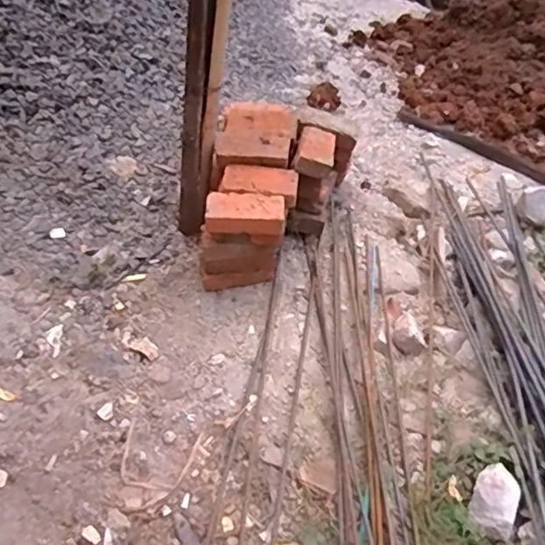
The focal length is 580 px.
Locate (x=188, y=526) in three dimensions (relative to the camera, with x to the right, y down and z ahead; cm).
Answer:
(-13.1, 39.6, 93.5)

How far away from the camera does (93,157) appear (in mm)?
1503

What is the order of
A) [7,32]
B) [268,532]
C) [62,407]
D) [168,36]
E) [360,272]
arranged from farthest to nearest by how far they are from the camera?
[168,36] → [7,32] → [360,272] → [62,407] → [268,532]

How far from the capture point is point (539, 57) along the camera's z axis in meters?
2.015

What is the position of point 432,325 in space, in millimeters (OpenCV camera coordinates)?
(347, 113, 1271)

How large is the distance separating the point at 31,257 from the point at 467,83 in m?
1.552

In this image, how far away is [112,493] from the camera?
0.957 m

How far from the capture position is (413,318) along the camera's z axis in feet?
4.168

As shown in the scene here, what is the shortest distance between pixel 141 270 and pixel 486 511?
81.9cm

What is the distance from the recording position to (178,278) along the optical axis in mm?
1290

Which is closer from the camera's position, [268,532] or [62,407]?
[268,532]

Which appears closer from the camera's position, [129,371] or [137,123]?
[129,371]

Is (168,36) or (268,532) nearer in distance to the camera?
(268,532)

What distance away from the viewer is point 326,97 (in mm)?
1805

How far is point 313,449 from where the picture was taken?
1.043 metres

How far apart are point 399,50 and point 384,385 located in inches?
58.35

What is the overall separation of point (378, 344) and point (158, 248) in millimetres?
547

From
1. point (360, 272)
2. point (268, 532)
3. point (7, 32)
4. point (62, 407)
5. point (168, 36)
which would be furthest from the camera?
point (168, 36)

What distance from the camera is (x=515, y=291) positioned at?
4.246 feet

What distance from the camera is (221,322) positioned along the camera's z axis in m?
1.205

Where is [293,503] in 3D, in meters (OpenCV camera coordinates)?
(0.034, 0.377, 0.978)

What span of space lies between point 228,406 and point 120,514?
0.833ft

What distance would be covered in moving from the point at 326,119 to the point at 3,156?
32.25 inches
